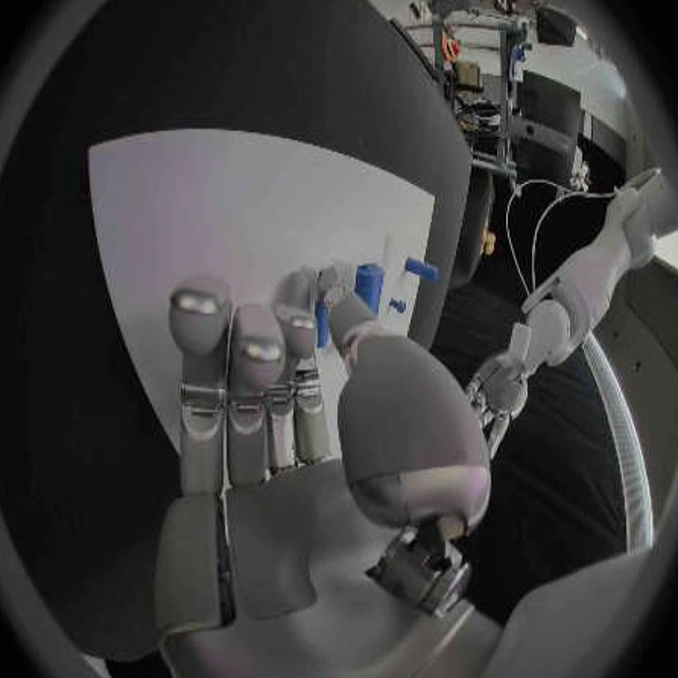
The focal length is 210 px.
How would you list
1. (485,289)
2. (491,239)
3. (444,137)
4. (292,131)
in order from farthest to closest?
(485,289) → (491,239) → (444,137) → (292,131)

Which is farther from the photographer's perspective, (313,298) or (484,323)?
(484,323)

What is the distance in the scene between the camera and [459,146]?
320 mm

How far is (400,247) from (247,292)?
18.7 centimetres

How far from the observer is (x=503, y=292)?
2.217 metres

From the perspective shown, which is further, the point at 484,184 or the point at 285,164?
the point at 484,184

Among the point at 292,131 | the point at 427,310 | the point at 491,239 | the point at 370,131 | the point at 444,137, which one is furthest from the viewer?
the point at 491,239

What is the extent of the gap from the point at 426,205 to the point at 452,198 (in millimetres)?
188

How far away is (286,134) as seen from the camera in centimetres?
8.7

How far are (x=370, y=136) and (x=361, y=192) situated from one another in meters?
0.041

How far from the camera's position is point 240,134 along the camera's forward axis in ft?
0.231

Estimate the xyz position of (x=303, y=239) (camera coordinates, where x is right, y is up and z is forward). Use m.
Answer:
(-0.022, 0.051, 0.122)

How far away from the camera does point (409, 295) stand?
0.314 m

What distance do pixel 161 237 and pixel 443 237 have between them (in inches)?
18.66

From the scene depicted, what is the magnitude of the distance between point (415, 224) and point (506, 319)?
2286mm

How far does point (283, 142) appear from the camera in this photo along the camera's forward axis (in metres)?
0.087

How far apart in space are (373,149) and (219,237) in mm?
137

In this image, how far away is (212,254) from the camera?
0.083m

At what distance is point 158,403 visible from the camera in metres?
0.081

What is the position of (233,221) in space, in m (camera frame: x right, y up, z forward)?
(-0.051, 0.046, 0.085)

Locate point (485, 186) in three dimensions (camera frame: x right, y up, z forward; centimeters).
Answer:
(87.9, 72.4, 91.0)

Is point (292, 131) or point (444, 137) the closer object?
point (292, 131)

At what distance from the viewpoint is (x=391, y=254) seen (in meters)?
0.214
